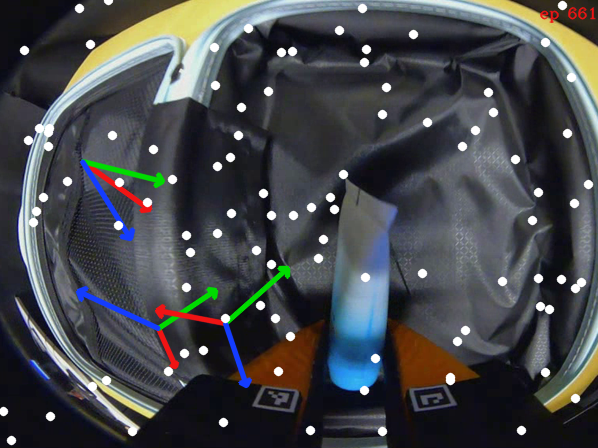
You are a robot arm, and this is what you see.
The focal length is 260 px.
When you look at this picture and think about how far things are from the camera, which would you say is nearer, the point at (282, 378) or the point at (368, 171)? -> The point at (282, 378).
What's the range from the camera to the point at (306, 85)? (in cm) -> 15.3 centimeters.
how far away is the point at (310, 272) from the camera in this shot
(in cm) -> 15.5 centimeters.
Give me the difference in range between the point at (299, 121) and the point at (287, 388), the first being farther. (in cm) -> 8.3 centimeters.
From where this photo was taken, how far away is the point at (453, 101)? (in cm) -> 12.8 centimeters.
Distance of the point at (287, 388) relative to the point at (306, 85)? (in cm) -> 19.5 centimeters.
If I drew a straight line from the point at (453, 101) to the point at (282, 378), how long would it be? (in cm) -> 20.5 centimeters.
